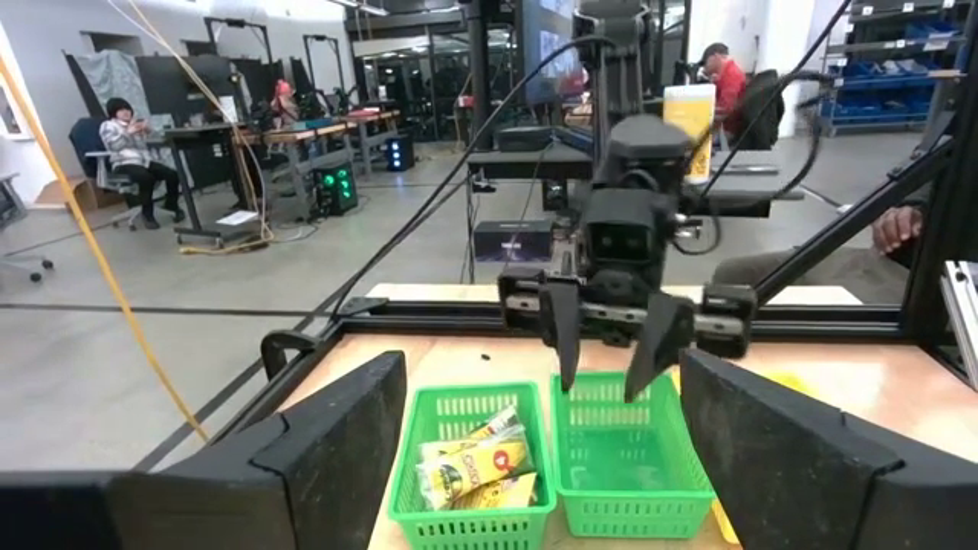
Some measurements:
In gripper-forward terms, how far away is the green bin at [450, 410] from the tips? A rough figure will do. -> Approximately 0.30 metres.
what sideways move puts the gripper in line with the green bin at [450, 410]? A rough figure will do. -> 0.05 metres to the left.
Measure how far the green bin at [450, 410] sits above or below the gripper's centerline in the wrist view. A rough figure will do. -> 0.22 metres down.
